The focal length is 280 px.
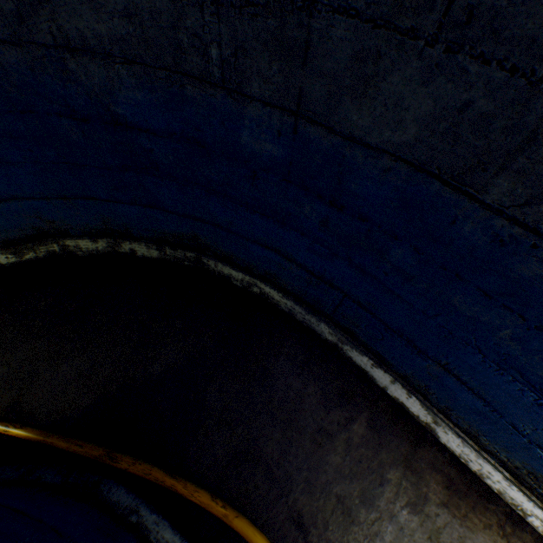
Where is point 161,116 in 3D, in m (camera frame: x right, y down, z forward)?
(-0.58, -0.82, 1.47)

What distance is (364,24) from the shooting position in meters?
0.83

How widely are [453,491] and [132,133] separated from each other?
3027mm

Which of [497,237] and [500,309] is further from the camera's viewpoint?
[500,309]

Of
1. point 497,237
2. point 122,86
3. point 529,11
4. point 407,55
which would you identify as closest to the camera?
point 529,11

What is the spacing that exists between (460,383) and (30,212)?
10.6 feet

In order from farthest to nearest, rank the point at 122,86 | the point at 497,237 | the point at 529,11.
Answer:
the point at 122,86
the point at 497,237
the point at 529,11

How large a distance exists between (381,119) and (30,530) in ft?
6.68

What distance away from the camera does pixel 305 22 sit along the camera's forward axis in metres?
0.92

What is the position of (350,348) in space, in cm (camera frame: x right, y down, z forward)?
(62, 60, 218)

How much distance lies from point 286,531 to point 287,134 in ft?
7.28

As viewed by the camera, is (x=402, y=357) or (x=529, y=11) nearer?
(x=529, y=11)

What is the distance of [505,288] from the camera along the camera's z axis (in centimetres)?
108

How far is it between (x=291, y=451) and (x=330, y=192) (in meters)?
1.70

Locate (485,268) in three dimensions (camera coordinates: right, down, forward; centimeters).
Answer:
(84, -1, 109)

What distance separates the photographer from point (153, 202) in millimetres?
2093

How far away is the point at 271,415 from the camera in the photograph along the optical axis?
1.98 m

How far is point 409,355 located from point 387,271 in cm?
68

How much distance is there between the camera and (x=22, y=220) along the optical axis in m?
2.23

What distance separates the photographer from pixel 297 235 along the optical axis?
171 cm

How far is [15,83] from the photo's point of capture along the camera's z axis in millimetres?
1456

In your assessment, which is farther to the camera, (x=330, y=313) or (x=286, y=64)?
(x=330, y=313)

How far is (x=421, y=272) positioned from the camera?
131cm
